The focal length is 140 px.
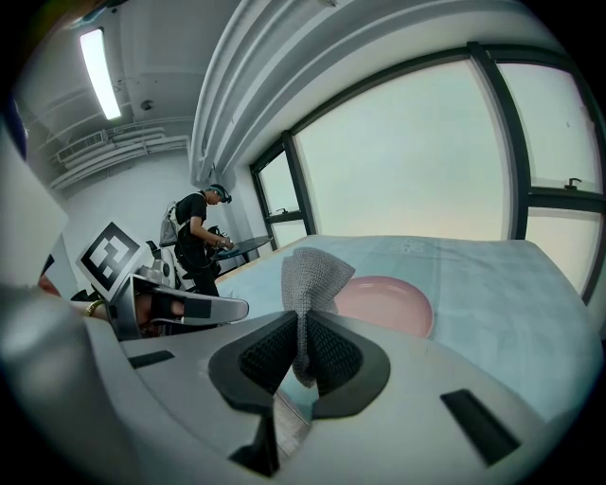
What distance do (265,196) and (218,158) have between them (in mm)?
973

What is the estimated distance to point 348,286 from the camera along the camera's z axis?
38.4 cm

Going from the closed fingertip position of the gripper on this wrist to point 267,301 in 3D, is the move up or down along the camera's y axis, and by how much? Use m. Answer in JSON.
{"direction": "down", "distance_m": 0.147}

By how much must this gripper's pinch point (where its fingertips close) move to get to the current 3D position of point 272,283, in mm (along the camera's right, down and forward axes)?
(-113, 119, 441)

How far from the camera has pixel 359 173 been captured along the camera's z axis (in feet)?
3.351

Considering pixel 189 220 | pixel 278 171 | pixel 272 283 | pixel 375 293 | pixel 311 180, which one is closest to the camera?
pixel 375 293

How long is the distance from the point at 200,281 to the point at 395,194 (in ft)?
6.062

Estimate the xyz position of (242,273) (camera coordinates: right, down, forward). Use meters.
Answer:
(-0.314, 0.174, 0.711)

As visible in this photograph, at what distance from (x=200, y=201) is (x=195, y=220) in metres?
0.202

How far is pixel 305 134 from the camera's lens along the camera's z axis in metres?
1.232

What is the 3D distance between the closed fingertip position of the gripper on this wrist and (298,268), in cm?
3.1

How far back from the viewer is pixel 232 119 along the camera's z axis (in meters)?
1.079

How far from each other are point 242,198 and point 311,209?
1.134 meters

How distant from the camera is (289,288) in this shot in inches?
4.46

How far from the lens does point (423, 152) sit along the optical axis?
0.644m

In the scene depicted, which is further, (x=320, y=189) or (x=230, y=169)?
(x=230, y=169)

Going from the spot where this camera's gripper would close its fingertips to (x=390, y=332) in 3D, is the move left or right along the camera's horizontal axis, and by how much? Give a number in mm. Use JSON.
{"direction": "right", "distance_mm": 54}

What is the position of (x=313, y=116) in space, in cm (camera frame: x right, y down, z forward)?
(10.0, -110.2, 103.2)

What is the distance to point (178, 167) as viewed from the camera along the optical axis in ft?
6.556

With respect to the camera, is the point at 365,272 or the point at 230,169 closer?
the point at 365,272

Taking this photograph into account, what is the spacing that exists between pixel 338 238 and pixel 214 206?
240.3 cm

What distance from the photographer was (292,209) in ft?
5.870

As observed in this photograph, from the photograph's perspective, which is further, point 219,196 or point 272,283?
point 219,196

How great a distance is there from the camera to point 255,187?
6.902 feet

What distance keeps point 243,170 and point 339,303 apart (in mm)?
2272

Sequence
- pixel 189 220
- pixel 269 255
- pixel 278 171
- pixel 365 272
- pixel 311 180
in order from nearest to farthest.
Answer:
pixel 365 272 < pixel 269 255 < pixel 189 220 < pixel 311 180 < pixel 278 171

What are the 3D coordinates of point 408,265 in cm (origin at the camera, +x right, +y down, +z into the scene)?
(35.9, 8.6, 41.7)
